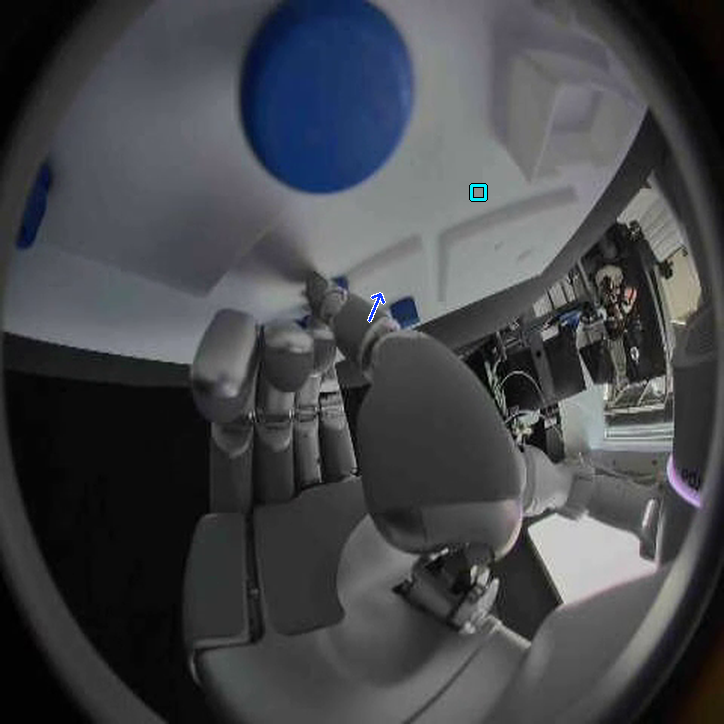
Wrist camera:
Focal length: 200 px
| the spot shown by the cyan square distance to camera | 0.086 m |
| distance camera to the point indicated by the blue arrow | 0.150 m |
